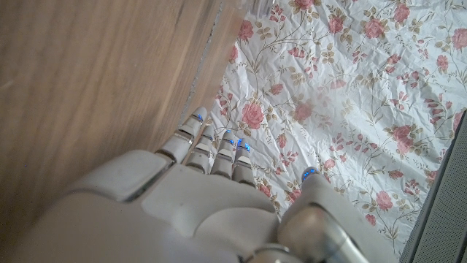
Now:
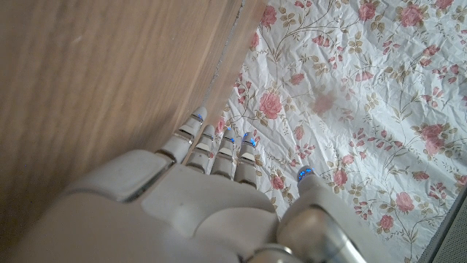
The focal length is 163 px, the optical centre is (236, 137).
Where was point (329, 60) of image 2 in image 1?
[305, 70]
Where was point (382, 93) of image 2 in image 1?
[356, 99]
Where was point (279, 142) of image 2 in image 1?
[263, 151]
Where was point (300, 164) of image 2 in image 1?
[285, 172]
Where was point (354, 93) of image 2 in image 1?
[331, 100]
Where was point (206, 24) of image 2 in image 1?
[174, 46]
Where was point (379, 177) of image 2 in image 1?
[359, 179]
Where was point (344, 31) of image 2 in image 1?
[317, 43]
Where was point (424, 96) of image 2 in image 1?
[392, 100]
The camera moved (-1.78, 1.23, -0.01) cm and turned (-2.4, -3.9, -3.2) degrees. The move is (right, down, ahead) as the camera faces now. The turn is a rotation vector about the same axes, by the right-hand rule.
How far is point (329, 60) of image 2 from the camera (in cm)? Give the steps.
In image 1: (305, 70)
Lens distortion: small, but non-square pixels can throw off triangulation
Depth ≈ 51.9 cm
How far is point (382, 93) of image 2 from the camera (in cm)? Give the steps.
In image 1: (356, 99)
Lens distortion: small
Corrected for the turn = (356, 99) rotated by (2.4, 3.9, 3.2) degrees = (378, 97)
Shift in x = 378 - 382 = -4 px, too small to triangulate
Depth ≈ 52.3 cm
